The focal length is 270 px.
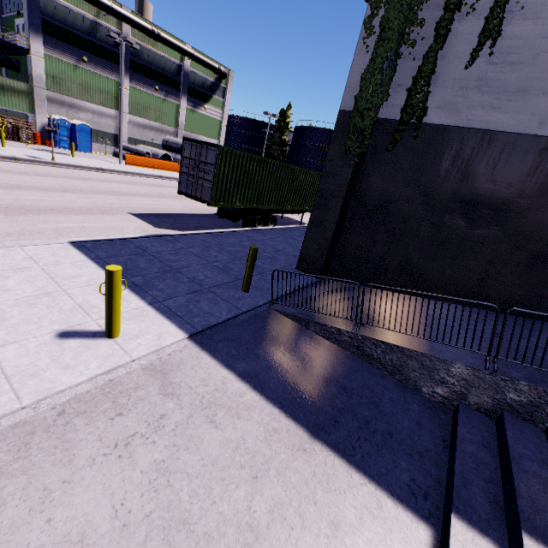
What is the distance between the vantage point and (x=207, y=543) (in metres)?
2.38

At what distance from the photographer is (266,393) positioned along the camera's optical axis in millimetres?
4090

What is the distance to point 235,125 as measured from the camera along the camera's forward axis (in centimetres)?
6581

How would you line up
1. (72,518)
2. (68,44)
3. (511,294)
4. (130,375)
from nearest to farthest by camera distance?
(72,518)
(130,375)
(511,294)
(68,44)

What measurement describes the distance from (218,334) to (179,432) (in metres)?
2.06

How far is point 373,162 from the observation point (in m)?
7.93

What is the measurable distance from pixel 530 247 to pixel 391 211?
321 cm

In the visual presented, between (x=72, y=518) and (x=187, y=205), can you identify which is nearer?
(x=72, y=518)

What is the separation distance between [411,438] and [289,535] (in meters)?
2.27

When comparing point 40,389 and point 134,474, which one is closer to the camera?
point 134,474

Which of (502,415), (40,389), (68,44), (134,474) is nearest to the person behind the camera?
(134,474)

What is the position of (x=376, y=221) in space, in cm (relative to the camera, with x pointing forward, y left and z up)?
(817, -305, 157)

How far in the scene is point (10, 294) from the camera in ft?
15.7

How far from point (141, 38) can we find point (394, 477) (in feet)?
144

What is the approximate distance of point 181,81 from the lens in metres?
36.7

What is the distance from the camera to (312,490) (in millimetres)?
2975

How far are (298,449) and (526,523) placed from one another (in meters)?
2.29

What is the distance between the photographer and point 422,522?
2.92m

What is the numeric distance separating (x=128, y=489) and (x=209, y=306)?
360 cm

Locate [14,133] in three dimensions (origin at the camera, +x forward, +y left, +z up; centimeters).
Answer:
(2559, 2419, 1316)

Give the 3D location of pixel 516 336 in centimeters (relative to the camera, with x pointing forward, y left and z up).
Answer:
(552, -489, -127)

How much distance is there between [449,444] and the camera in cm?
396
